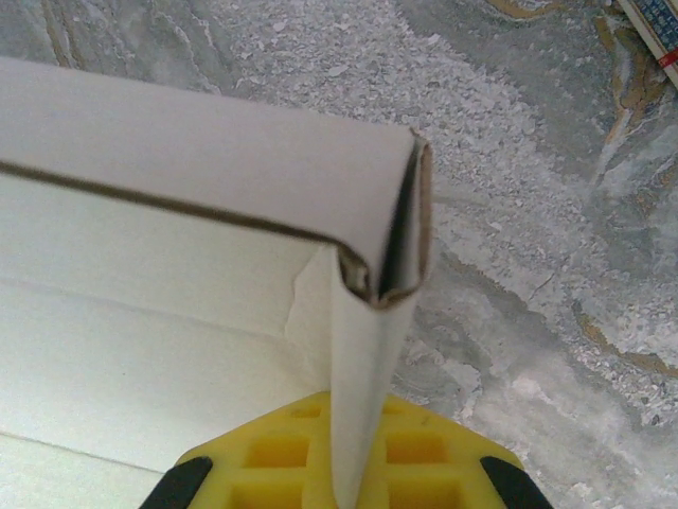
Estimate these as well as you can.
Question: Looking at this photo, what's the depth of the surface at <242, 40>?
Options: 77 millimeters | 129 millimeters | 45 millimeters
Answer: 129 millimeters

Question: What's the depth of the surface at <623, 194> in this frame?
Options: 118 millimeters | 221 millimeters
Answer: 118 millimeters

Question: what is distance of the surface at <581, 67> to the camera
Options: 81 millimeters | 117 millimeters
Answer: 117 millimeters

